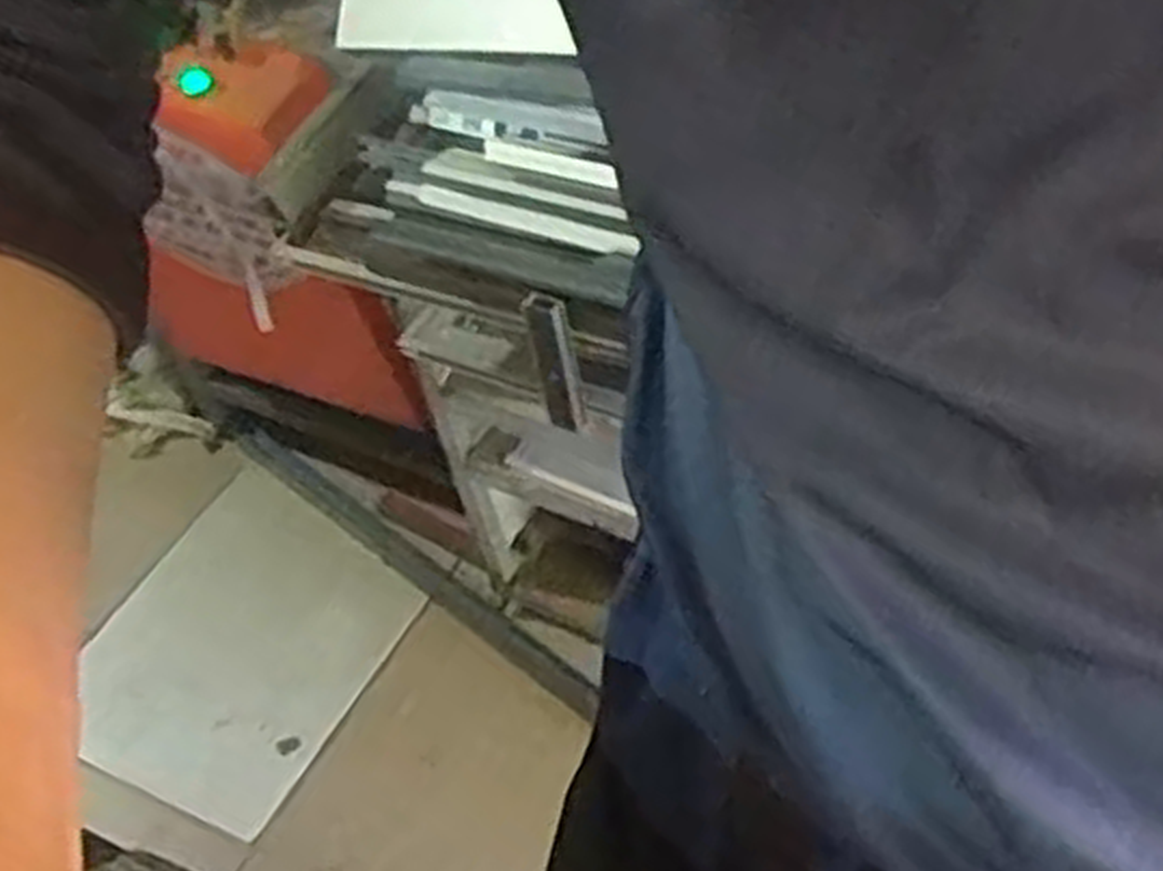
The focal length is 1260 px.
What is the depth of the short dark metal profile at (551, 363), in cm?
100.4
